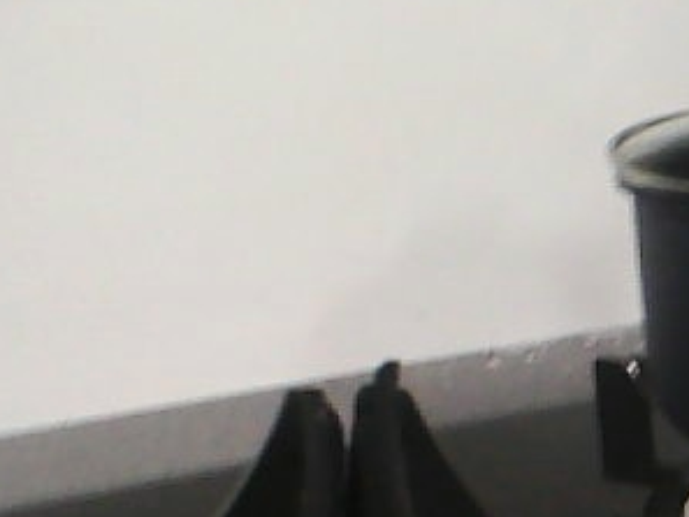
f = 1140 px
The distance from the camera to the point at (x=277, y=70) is 0.57m.
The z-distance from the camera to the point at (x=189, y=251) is 0.58m.
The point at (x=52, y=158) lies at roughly 0.55m from the camera.
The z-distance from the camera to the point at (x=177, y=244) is 0.58m.
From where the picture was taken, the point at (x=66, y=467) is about 0.55m away.
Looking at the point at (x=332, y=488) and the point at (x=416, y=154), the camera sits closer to the point at (x=332, y=488).
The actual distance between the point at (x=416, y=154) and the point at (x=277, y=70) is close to 0.09m.
